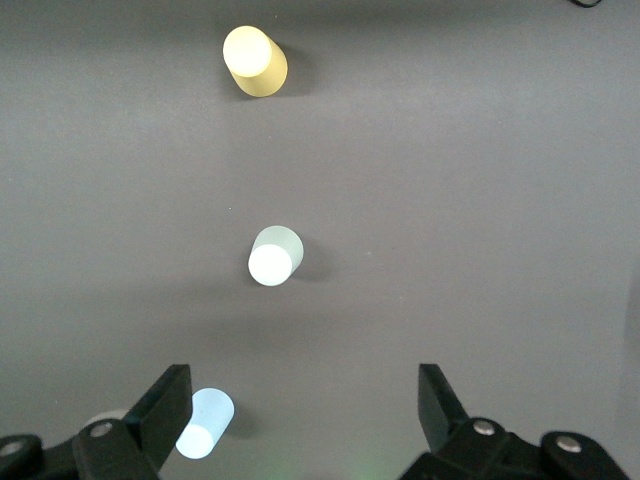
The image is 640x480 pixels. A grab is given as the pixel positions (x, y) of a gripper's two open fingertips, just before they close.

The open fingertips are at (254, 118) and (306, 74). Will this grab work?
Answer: No

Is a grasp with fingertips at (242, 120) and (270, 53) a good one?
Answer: No

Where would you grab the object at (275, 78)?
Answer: [[231, 85], [280, 40]]

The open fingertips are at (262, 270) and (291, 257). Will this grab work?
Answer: No

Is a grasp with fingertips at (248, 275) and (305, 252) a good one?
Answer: Yes

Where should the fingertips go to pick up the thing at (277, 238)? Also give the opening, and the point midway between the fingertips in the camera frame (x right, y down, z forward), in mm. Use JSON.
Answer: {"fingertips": [[250, 241], [299, 269]], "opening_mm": 77, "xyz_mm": [-64, 19, 529]}

